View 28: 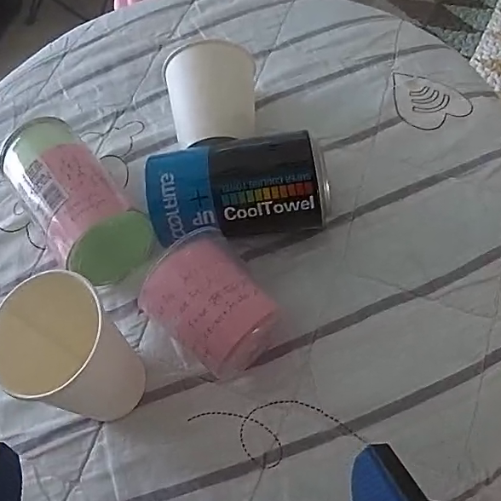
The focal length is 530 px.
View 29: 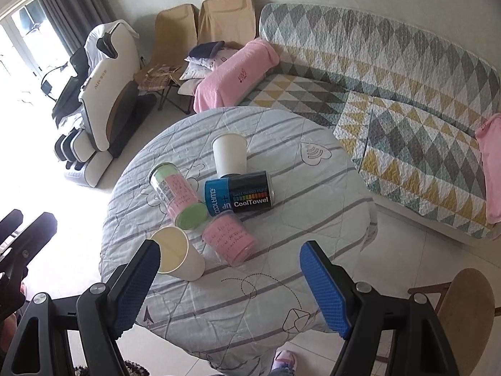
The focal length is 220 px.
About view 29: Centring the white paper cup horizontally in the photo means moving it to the right.
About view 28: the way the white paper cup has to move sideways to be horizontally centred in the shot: right.
